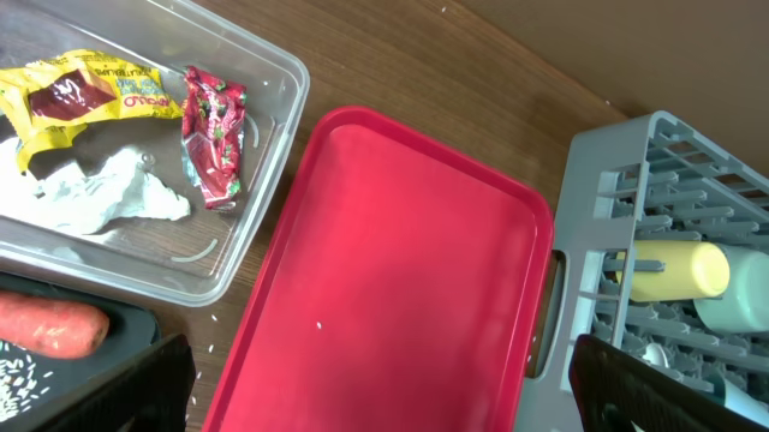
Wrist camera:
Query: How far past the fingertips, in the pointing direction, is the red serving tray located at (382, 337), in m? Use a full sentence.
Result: Along the tool axis, the red serving tray located at (382, 337) sits beyond the tool tip by 0.219 meters.
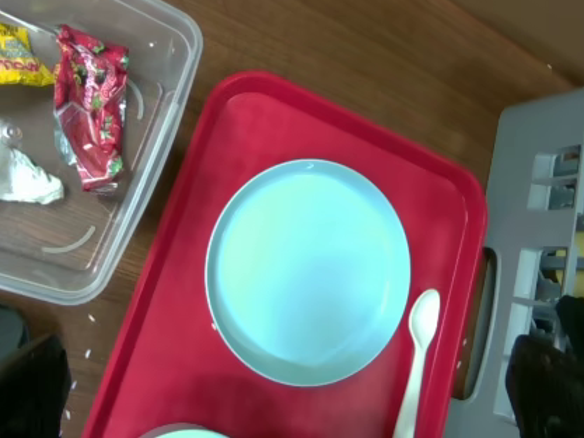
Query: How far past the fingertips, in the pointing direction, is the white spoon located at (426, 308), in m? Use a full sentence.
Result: Along the tool axis, the white spoon located at (426, 308) sits beyond the tool tip by 0.263 meters.
